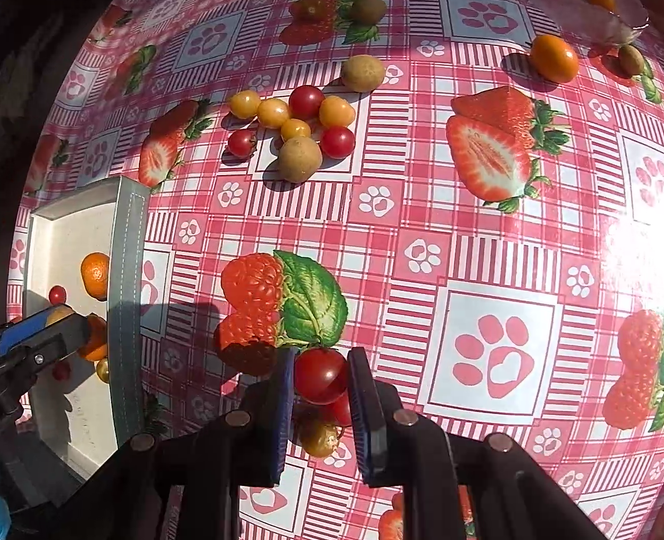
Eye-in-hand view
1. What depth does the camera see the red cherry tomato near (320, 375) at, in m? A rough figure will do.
0.11 meters.
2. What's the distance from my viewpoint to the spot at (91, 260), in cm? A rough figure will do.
20 centimeters.
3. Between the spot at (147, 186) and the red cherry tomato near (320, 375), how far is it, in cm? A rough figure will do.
23 centimeters.
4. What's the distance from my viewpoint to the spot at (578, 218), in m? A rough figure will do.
0.14 meters.
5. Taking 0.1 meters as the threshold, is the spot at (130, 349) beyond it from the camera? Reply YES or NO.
YES.
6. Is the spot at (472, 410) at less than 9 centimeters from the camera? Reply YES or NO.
NO.
